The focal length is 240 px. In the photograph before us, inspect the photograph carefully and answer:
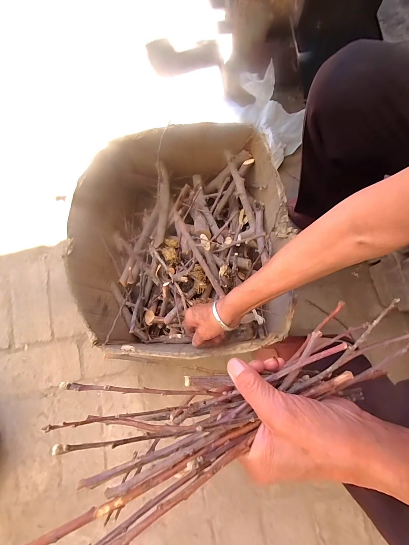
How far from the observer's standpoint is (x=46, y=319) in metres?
0.678

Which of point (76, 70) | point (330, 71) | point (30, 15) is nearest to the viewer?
point (330, 71)

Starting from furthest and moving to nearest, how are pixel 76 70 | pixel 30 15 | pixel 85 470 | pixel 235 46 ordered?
pixel 76 70 → pixel 30 15 → pixel 235 46 → pixel 85 470

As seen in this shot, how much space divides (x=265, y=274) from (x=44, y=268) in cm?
66.1

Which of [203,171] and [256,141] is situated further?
[203,171]

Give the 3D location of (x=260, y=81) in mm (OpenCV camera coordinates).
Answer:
(160, -544, 690)

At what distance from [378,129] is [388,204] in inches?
6.73

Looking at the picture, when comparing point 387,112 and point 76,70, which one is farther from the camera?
point 76,70

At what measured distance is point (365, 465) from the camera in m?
0.155

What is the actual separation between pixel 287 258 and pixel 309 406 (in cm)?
18.7

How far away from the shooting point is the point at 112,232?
0.618 meters

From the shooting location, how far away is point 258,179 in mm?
554

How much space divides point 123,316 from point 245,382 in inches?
17.64

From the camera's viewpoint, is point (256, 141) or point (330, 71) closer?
point (330, 71)

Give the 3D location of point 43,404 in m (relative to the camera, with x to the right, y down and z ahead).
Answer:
(-0.416, 0.342, 0.627)

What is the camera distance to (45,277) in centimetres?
70.2

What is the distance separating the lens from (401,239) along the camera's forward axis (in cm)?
24.8

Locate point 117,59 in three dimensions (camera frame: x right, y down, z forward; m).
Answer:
(-0.460, -1.123, 1.280)

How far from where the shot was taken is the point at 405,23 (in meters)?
0.801

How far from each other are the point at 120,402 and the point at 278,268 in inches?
22.06

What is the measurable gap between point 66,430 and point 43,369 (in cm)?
16.9

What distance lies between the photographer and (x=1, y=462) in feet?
1.996

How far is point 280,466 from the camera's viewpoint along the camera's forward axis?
172 millimetres
